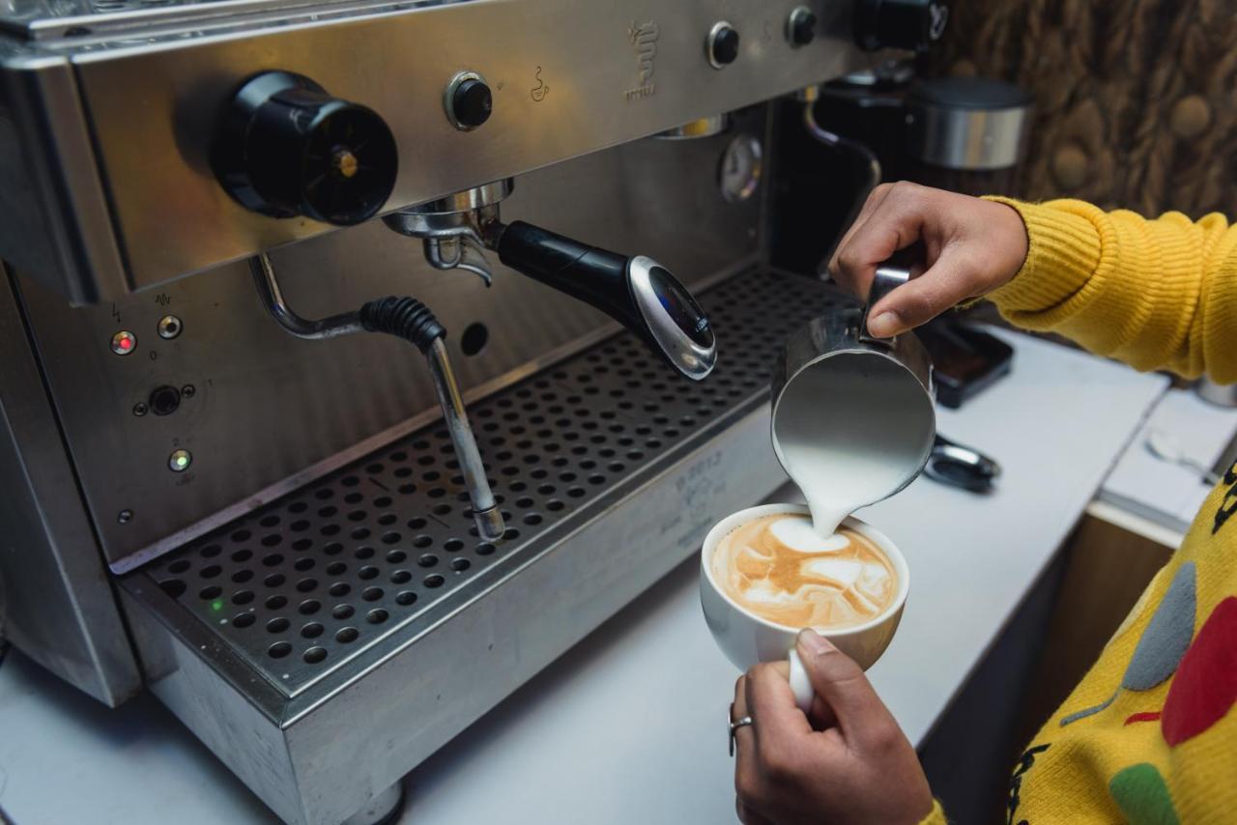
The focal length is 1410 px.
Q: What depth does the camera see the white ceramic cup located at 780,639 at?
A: approx. 0.724 m
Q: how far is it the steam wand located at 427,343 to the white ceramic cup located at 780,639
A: approx. 0.242 m
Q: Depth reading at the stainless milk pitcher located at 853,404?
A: approx. 0.841 m
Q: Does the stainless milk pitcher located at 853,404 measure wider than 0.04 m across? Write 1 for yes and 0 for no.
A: 1
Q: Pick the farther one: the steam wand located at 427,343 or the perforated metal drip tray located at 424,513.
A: the perforated metal drip tray
